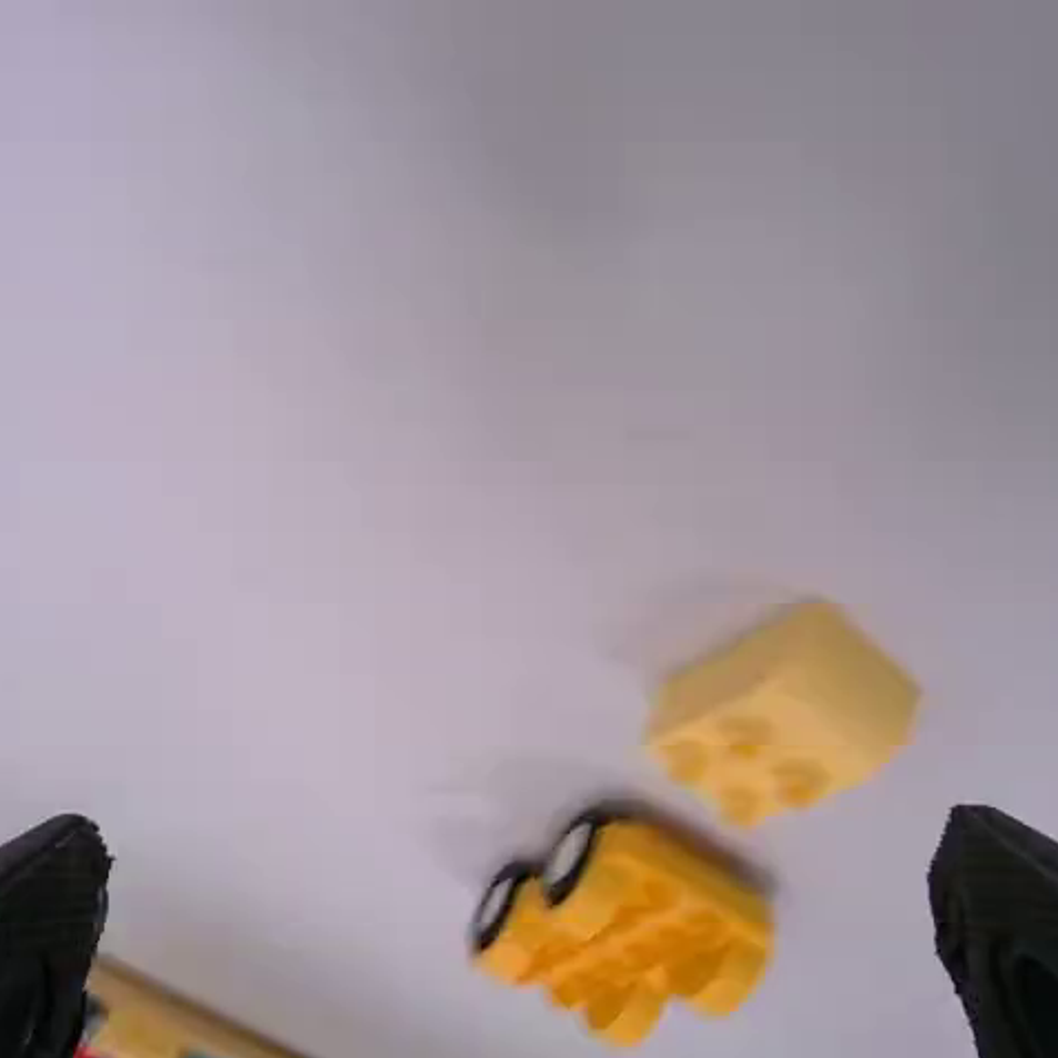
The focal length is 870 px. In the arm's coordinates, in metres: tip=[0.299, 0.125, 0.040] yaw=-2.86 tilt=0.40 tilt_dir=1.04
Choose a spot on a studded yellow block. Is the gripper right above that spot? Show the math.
Studded yellow block: pixel (784, 713)
Spot straight below the gripper: (660, 441)
Offset right in the picture ~ 0.030 m
Offset up in the picture ~ -0.042 m
Picture right, in the arm's axes = (cos(yaw), sin(yaw)) = (cos(-2.86), sin(-2.86)) = (-0.961, -0.278)
Picture up, in the arm's axes = (-sin(yaw), cos(yaw)) = (0.278, -0.961)
Move = offset right * picture right + offset up * picture up = 0.030 * (-0.961, -0.278) + (-0.042) * (0.278, -0.961) = (-0.041, 0.032) m
Target = tip + move = (0.299, 0.125) + (-0.041, 0.032) = (0.258, 0.157) m
Length of the move = sqrt((-0.041)**2 + 0.032**2) = 0.052 m
Lined up (within 0.02 m)? 0.052 >= 0.02, so no
